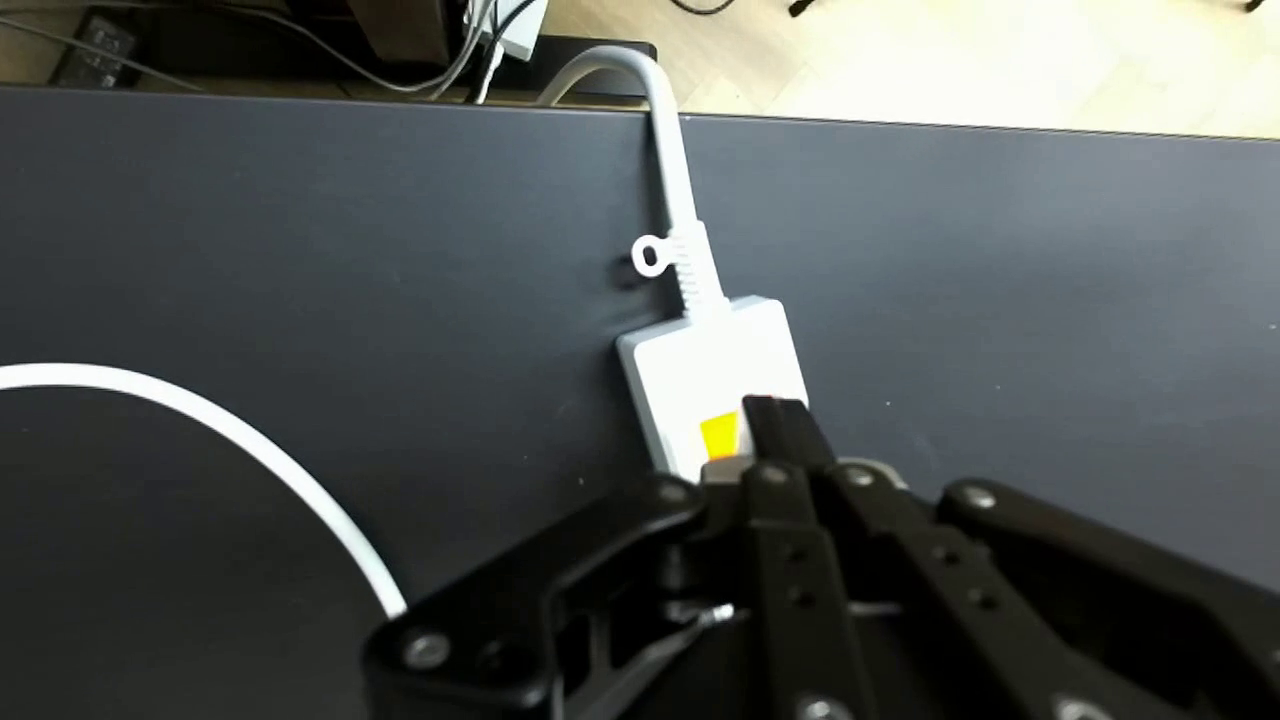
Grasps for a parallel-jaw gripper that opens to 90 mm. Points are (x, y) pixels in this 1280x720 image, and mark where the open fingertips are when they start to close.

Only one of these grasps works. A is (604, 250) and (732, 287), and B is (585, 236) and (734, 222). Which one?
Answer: B

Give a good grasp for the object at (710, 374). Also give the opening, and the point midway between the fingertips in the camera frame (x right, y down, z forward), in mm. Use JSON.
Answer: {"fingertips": [[604, 288], [732, 250]], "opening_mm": 47, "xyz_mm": [9, -33, 253]}

